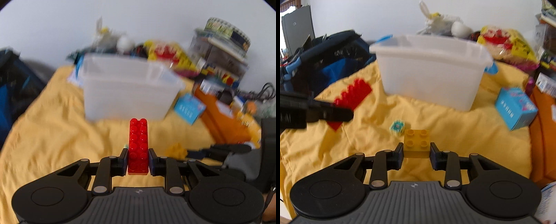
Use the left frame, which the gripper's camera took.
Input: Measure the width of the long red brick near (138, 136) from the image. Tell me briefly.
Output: That'd be about 2.2 cm.
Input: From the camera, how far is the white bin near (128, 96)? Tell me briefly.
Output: Maybe 30.4 cm.
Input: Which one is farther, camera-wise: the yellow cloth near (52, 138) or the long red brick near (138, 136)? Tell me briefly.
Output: The yellow cloth is further.
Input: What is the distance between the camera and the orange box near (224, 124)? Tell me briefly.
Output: 37.4 cm or so.
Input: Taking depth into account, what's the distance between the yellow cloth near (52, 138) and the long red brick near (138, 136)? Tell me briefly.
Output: Estimated: 22.7 cm.
